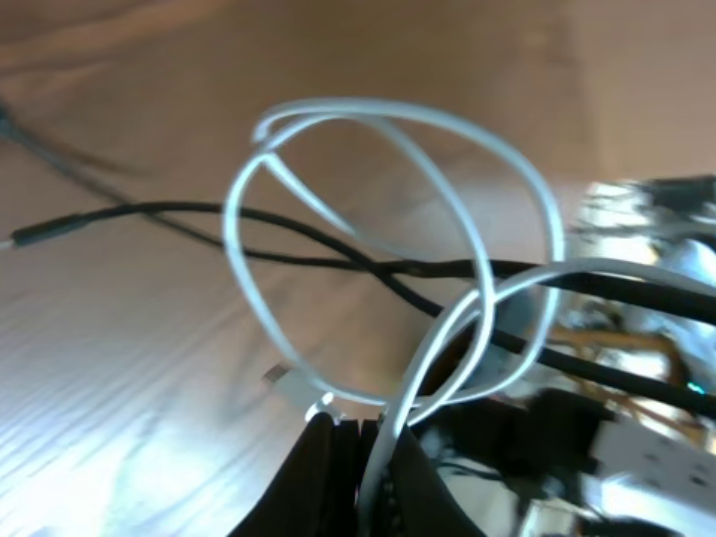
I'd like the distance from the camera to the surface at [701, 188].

261.0 cm

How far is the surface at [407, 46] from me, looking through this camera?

45.6 cm

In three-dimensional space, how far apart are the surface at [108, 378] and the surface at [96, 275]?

6.1 cm

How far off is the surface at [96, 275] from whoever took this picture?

27.7 cm

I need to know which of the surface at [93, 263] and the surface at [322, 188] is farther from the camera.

the surface at [322, 188]

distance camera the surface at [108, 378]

28.4 cm

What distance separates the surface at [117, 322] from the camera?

28.6 cm

